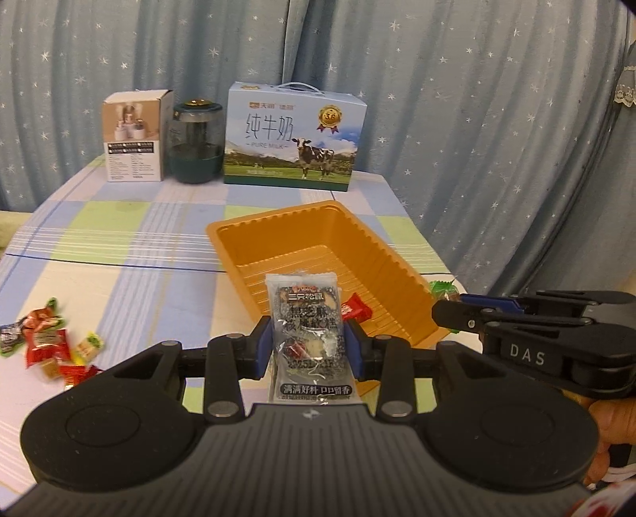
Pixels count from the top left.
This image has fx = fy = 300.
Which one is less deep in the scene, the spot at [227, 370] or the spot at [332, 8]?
spot at [227, 370]
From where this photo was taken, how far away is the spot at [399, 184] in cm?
89.6
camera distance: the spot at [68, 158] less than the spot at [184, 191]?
No.
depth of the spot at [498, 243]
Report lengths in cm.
103.7
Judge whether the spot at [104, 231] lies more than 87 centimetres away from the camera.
No.
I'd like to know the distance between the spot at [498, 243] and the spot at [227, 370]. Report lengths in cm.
124.2
